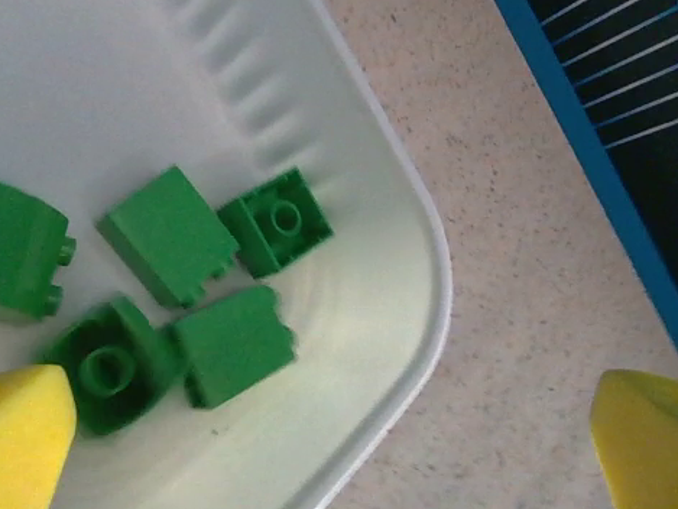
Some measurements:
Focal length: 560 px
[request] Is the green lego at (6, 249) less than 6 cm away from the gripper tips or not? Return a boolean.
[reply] false
